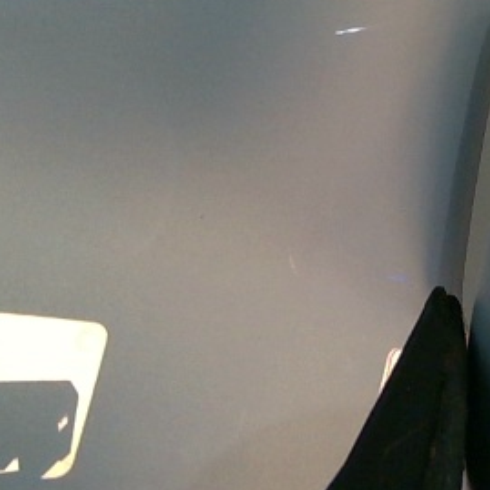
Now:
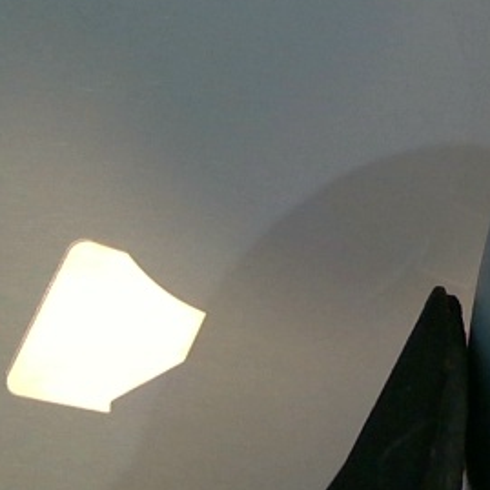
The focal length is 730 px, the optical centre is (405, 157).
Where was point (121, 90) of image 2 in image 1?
out of view
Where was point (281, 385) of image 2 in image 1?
out of view
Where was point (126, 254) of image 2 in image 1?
out of view
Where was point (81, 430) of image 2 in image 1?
out of view
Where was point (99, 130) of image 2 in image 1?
out of view
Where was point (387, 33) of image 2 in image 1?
out of view
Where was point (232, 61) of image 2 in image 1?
out of view
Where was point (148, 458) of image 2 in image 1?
out of view
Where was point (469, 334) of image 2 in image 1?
on the gripper
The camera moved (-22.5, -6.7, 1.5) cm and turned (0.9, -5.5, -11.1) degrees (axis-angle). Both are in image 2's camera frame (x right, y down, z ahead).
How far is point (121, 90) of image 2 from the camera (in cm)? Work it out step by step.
In image 1: out of view, so can't triangulate
Depth by eye ≈ 18.9 cm
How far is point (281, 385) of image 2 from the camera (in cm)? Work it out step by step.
In image 1: out of view, so can't triangulate
Depth by eye ≈ 21.9 cm
